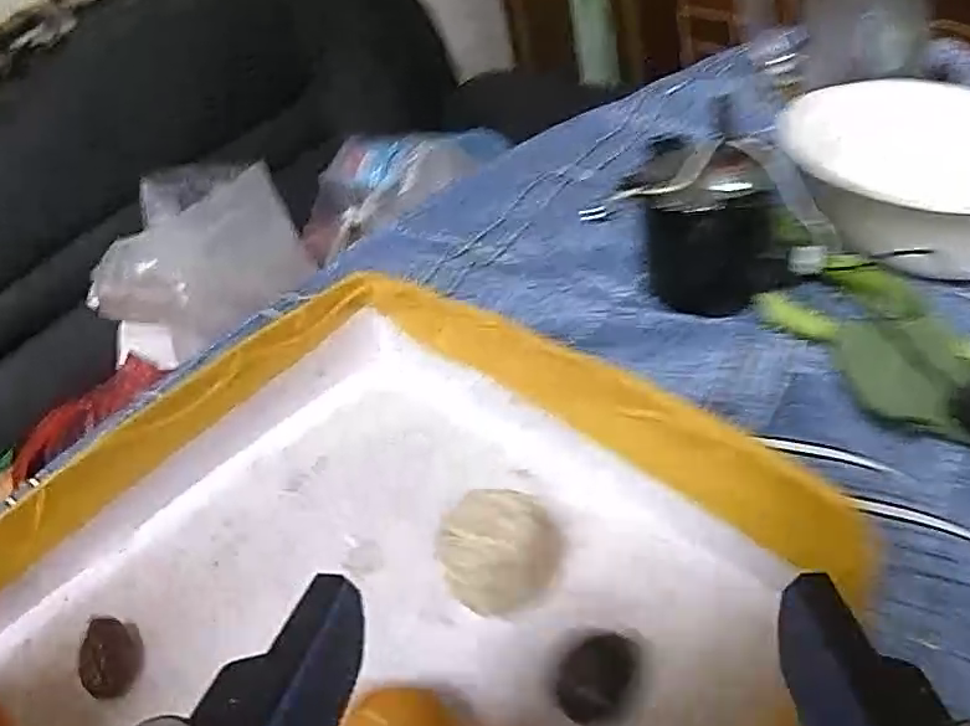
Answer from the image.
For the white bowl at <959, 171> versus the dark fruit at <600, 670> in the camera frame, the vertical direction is up.
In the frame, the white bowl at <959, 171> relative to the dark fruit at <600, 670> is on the right.
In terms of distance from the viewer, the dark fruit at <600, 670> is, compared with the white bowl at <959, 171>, closer.
